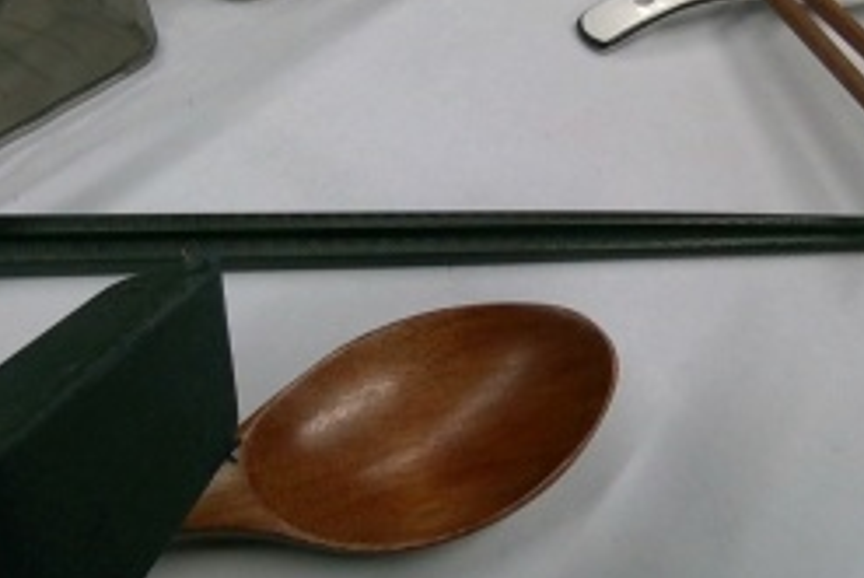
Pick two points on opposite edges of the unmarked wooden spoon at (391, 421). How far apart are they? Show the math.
True span ~ 3.7 cm
Edges: (363, 337), (431, 540)
Span in the image = sqrt((431 - 363)**2 + (540 - 337)**2) = 214 px
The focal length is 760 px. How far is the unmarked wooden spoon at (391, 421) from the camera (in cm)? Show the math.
Distance = focal length * true span / span in the image = 760 * 3.7 / 214 = 13.1 cm
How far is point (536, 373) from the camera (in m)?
0.140
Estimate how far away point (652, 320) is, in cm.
16.9
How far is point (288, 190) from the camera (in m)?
0.179
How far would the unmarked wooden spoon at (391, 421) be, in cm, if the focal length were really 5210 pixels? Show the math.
Distance = focal length * true span / span in the image = 5210 * 3.7 / 214 = 90.1 cm
